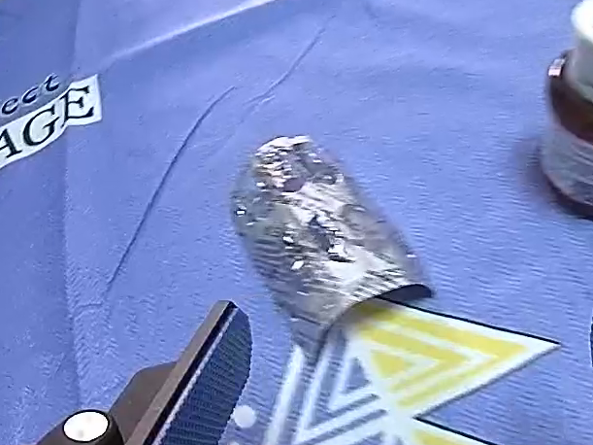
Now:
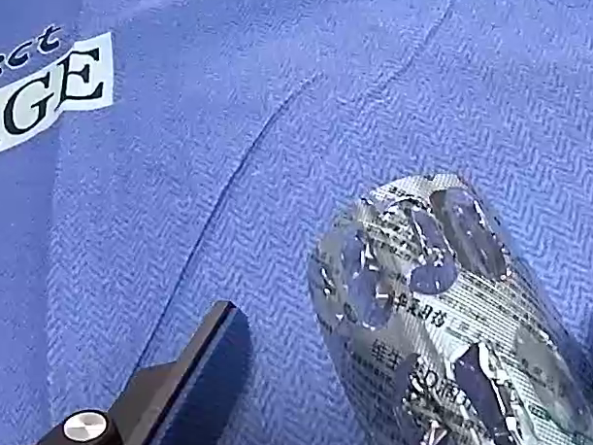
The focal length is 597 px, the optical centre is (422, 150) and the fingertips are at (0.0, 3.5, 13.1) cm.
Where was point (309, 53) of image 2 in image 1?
[226, 75]
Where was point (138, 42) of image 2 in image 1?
[115, 79]
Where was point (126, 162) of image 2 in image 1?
[113, 153]
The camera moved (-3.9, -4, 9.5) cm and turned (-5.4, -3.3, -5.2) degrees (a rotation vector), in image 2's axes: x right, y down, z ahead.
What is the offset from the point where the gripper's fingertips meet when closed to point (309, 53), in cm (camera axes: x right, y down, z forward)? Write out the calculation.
In image 1: (226, 75)
Lens distortion: too large to triangulate
Depth ≈ 18.5 cm
Right of the camera = (x - centre x) × depth / focal length = (309 - 422) × 18.5 / 597 = -3.5 cm
Down from the camera = (y - centre y) × depth / focal length = (53 - 150) × 18.5 / 597 = -3.0 cm
From the fingertips = (right, down, depth) - fingertips = (-3.5, -3.0, 18.5) - (0.0, 3.5, 13.1) = (-3.5, -6.5, 5.4) cm
Between the fingers? no
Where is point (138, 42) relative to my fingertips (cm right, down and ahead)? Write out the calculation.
In image 1: (115, 79)
Lens distortion: too large to triangulate
Depth ≈ 19.8 cm
Right of the camera ≈ -10.4 cm
Down from the camera ≈ -3.9 cm
From the fingertips = (right, down, depth) - fingertips = (-10.4, -3.9, 19.8) - (0.0, 3.5, 13.1) = (-10.4, -7.4, 6.7) cm
Between the fingers? no
